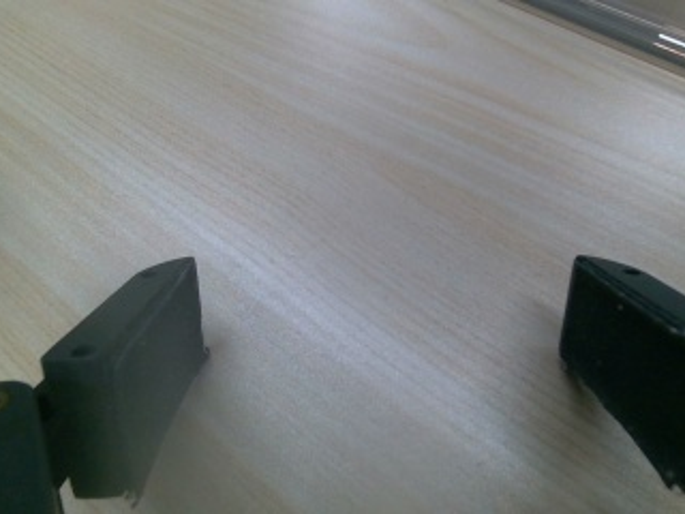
How far does the camera sit from the spot at pixel (x=525, y=427) in millimetres? A rough figure will do. Reply in plain English.
Depth: 92 mm.
How far into the scene is the spot at pixel (x=437, y=174), counting from the camera in millimetres? A rough figure will do. Reply in plain English.
Close to 123 mm.
If you measured from the camera, would the spot at pixel (x=358, y=275) or the spot at pixel (x=671, y=315) be closer? Reply in plain English.
The closer one is the spot at pixel (x=671, y=315).
what depth is the spot at pixel (x=671, y=360) at
(in millimetres) A rough figure will do. Reply in plain English.
The spot at pixel (x=671, y=360) sits about 64 mm away.
Which would the camera see as farther away: the spot at pixel (x=219, y=470) or the spot at pixel (x=112, y=315)? Reply in plain English.
My answer is the spot at pixel (x=219, y=470).
I need the actual distance from the spot at pixel (x=358, y=275) to the spot at pixel (x=671, y=360), not the on-screen one. (in millimetres) A rough figure will do. Reply in plain English.
Best guess: 62 mm.
